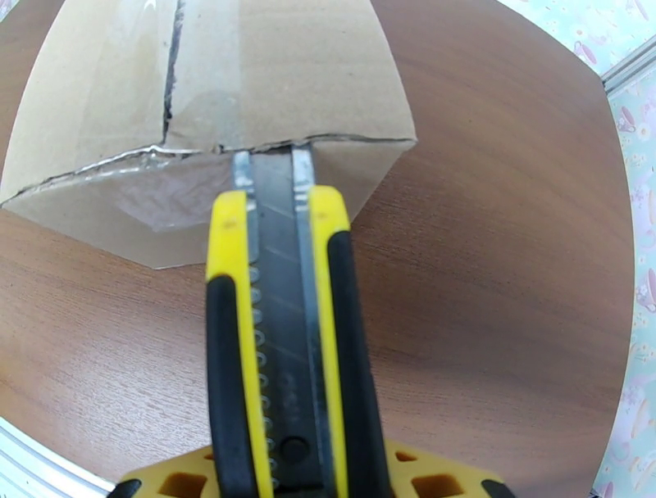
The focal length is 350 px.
Which is more close to camera, the spot at pixel <550, 337> or the spot at pixel <161, 414>?
1. the spot at pixel <550, 337> 2. the spot at pixel <161, 414>
-> 2. the spot at pixel <161, 414>
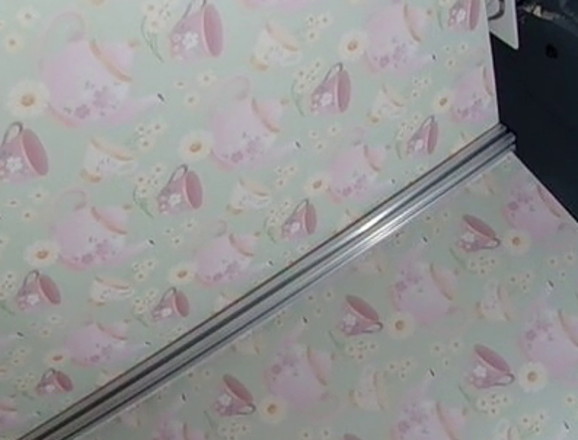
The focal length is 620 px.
Which is more close to camera, the spot at pixel <261, 18> or the spot at pixel <98, 267>?
1. the spot at pixel <261, 18> 2. the spot at pixel <98, 267>
-> 1. the spot at pixel <261, 18>
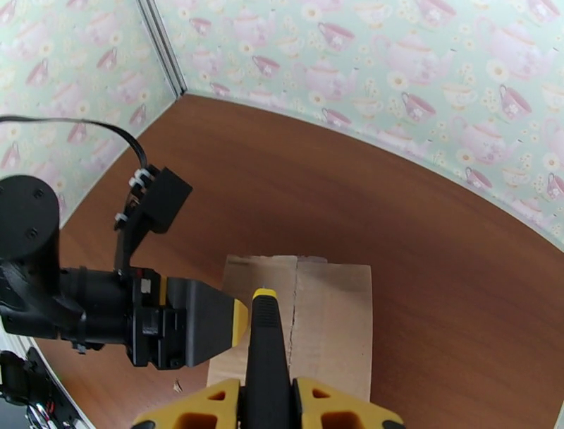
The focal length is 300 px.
Which is more close to camera, the spot at pixel <310, 348> or the spot at pixel <293, 167>?
1. the spot at pixel <293, 167> 2. the spot at pixel <310, 348>
-> 2. the spot at pixel <310, 348>
